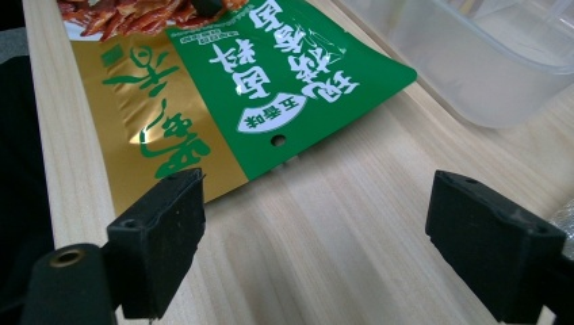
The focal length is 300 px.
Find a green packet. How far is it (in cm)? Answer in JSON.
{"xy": [218, 96], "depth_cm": 16.8}
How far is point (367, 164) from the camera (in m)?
0.155
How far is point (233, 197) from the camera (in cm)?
14.6
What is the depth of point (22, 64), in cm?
28.5
